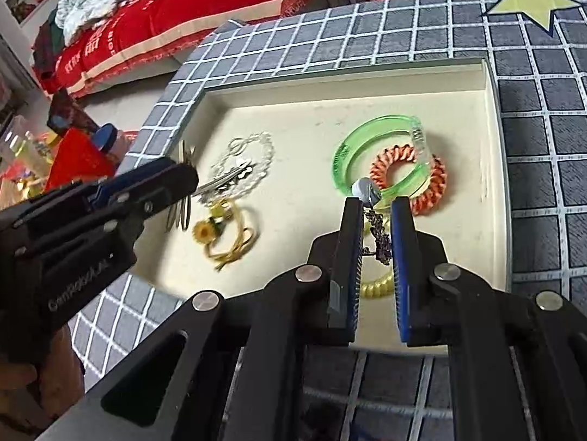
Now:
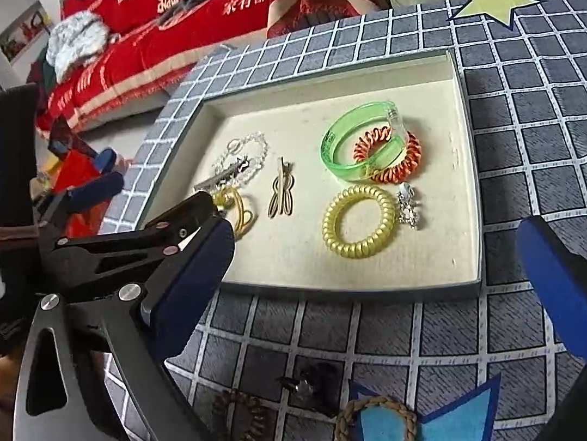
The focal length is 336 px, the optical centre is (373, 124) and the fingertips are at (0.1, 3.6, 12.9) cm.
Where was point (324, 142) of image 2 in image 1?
[337, 156]
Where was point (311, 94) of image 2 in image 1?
[325, 92]
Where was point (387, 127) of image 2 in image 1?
[410, 146]
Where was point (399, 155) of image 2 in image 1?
[422, 185]
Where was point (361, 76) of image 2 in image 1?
[383, 78]
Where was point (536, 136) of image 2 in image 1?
[572, 171]
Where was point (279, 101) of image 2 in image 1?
[288, 97]
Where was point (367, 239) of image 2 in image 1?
[380, 279]
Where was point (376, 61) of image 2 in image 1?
[401, 61]
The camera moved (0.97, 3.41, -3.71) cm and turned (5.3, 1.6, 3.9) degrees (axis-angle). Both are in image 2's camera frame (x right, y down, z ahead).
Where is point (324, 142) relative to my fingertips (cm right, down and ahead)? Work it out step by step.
Match in image 1: (337, 156)
Lens distortion: small
Without the rotation = (337, 156) rotated by (-5.3, -1.6, -3.9) degrees = (330, 191)
Shift in y = 191 − 142 = 49 px
Pixels from centre = 191 − 124 = 67 px
Depth = (focal length × move down − pixels from centre × move ahead) ÷ shift = (336 × 3.41 − 67 × (-3.71)) ÷ 49 = (1145.76 − (-248.57)) ÷ 49 = 1394.33 ÷ 49 = 28.5 cm
Right of the camera = (x − centre x) × depth ÷ focal length = (324 − 373) × 28.5 ÷ 336 = -4.2 cm
Down from the camera = (y − centre y) × depth ÷ focal length = (142 − 124) × 28.5 ÷ 336 = 1.5 cm
Offset = (right, down, depth) − fingertips = (-4.2, 1.5, 28.5) − (0.1, 3.6, 12.9) = (-4.3, -2.1, 15.6) cm
If I closed now, would that point be between the fingertips? no
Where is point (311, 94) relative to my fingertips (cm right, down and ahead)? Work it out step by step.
Match in image 1: (325, 92)
Lens distortion: small
Without the rotation = (325, 92) rotated by (-5.3, -1.6, -3.9) degrees = (315, 127)
Shift in y = 127 − 94 = 33 px
Pixels from centre = 127 − 124 = 3 px
Depth = (focal length × move down − pixels from centre × move ahead) ÷ shift = (336 × 3.41 − 3 × (-3.71)) ÷ 33 = (1145.76 − (-11.13)) ÷ 33 = 1156.89 ÷ 33 = 35.1 cm
Right of the camera = (x − centre x) × depth ÷ focal length = (311 − 373) × 35.1 ÷ 336 = -6.5 cm
Down from the camera = (y − centre y) × depth ÷ focal length = (94 − 124) × 35.1 ÷ 336 = -3.1 cm
Offset = (right, down, depth) − fingertips = (-6.5, -3.1, 35.1) − (0.1, 3.6, 12.9) = (-6.6, -6.7, 22.2) cm
If I closed now, would that point be between the fingertips? no
